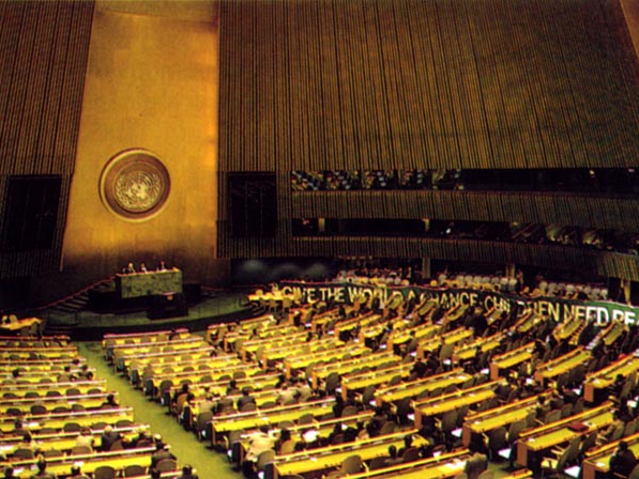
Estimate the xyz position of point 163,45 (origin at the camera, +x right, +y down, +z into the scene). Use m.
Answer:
(-6.06, -7.54, 28.42)

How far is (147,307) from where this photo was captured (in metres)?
25.6

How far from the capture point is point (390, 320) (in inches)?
875

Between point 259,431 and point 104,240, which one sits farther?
point 104,240

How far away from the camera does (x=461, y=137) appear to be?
27.6 m

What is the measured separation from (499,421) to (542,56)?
54.7 feet

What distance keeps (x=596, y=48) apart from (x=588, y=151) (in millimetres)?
3308

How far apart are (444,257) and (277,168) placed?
24.6 feet

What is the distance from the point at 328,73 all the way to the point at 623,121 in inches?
436

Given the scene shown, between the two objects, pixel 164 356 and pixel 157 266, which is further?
pixel 157 266

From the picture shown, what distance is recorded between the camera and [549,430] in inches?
469

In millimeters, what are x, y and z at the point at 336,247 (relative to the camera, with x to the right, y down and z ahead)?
(688, 322, 29355)

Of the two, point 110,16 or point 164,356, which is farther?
point 110,16

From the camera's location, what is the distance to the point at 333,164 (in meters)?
28.1

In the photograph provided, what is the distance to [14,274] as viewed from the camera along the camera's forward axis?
2315cm

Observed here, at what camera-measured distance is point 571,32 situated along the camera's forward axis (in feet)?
80.1

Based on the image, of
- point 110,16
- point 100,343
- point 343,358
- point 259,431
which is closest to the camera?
point 259,431

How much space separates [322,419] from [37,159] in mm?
15067

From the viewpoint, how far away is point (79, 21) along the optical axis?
943 inches

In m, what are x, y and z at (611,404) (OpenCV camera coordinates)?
(5.35, 3.03, 13.35)

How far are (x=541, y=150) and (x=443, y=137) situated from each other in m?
3.75

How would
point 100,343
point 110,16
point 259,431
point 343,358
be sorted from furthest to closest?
point 110,16 > point 100,343 > point 343,358 > point 259,431

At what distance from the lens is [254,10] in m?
28.0
